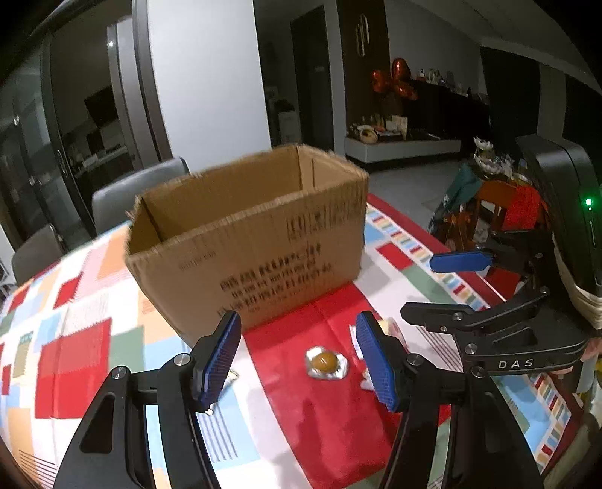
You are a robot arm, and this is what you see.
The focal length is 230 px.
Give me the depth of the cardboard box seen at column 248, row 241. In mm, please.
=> approximately 183 mm
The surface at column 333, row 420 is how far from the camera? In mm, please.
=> approximately 176 mm
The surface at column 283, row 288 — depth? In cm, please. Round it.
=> approximately 24 cm
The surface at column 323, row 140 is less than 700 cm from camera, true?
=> yes
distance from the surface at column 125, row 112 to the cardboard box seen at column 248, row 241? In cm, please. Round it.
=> approximately 159 cm
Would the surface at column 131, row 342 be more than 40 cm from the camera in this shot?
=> no
